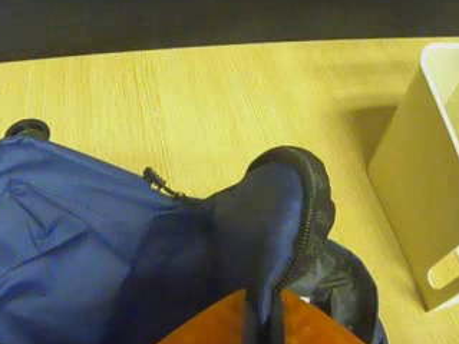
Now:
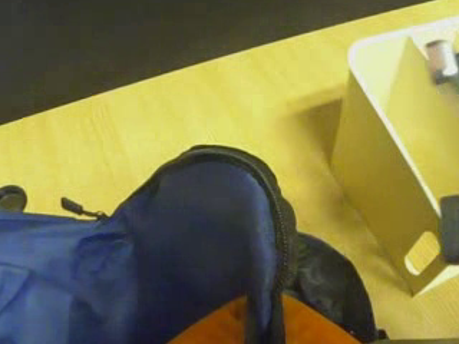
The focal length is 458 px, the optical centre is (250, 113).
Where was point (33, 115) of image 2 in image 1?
[73, 59]
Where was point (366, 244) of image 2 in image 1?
[387, 250]
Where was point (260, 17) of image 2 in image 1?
[326, 10]
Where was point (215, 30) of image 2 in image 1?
[280, 13]
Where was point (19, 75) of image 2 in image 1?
[74, 13]
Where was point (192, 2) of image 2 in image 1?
out of view
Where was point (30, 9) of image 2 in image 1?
out of view
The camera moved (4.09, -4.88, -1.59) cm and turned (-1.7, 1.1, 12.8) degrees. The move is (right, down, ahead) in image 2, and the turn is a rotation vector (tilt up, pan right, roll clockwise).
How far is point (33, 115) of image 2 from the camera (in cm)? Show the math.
In image 1: (73, 59)
Lens distortion: too large to triangulate
Depth ≈ 62.4 cm
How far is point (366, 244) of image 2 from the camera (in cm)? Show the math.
In image 1: (387, 250)
Lens distortion: too large to triangulate
Depth ≈ 50.7 cm
